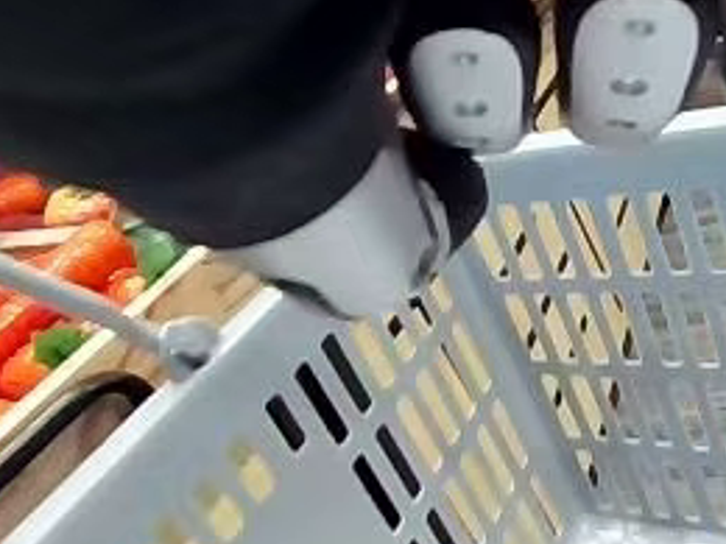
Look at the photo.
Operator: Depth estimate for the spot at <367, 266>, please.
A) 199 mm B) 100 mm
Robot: B
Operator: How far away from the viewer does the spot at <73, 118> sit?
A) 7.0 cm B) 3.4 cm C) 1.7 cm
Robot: A
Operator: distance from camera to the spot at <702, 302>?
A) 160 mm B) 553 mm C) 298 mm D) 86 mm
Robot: C
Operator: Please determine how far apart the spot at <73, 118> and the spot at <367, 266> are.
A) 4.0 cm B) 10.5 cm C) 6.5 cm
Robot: A
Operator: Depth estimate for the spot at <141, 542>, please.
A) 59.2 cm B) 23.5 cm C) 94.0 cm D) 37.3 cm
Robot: B
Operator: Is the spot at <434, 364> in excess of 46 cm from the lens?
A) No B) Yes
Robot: A
